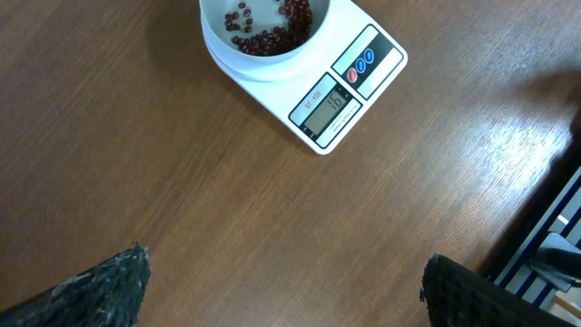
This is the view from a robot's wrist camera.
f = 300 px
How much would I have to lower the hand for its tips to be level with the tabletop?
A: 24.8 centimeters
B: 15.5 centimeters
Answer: A
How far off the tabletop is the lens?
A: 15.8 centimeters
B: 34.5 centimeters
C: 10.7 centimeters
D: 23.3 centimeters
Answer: B
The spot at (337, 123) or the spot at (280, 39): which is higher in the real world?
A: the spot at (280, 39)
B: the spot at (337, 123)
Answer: A
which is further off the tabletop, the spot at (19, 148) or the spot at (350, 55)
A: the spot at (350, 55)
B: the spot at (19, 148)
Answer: A
